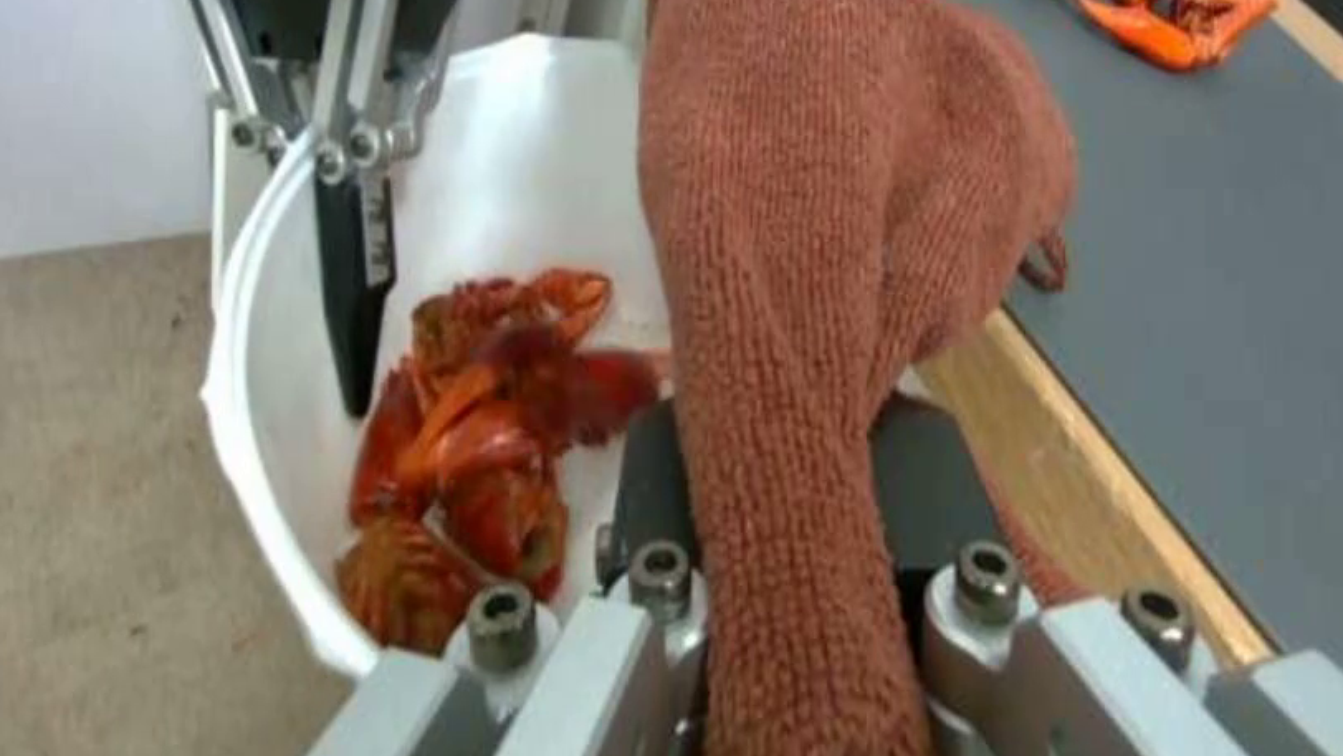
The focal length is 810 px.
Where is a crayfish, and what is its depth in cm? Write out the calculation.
Location: (457, 507)
Opposite edges: (378, 400), (560, 495)
Size in pixels = sqrt((560 - 378)^2 + (495 - 400)^2) = 205 px
Physical size ≈ 6.5 cm
Depth = focal length * physical size / size in pixels = 810 * 6.5 / 205 = 25.7 cm
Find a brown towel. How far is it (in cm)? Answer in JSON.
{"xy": [859, 148], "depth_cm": 12.2}
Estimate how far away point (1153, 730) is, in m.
0.066
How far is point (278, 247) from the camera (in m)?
0.228
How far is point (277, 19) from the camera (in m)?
0.231
